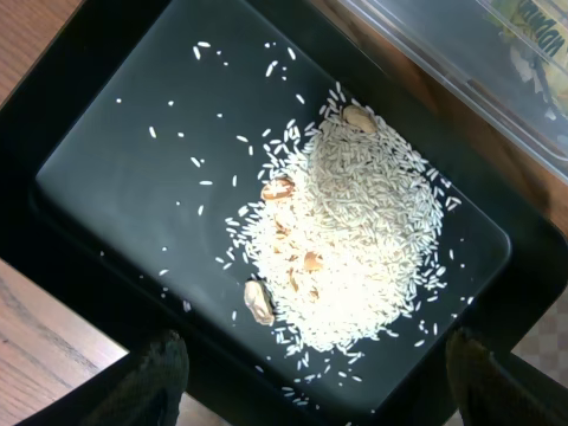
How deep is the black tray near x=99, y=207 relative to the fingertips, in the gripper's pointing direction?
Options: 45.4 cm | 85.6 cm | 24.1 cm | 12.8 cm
12.8 cm

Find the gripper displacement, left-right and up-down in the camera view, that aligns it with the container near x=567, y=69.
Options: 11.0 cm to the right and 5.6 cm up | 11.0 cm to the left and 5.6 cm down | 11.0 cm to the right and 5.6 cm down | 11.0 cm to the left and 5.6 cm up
11.0 cm to the right and 5.6 cm up

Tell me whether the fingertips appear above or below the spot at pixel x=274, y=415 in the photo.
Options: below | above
above

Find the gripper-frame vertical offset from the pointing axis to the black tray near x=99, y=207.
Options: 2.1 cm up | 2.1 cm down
2.1 cm down

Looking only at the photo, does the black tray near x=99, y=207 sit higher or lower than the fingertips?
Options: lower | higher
higher

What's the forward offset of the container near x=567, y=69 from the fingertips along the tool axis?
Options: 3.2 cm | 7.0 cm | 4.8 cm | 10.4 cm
10.4 cm

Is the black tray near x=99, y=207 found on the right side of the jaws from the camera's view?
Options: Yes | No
No

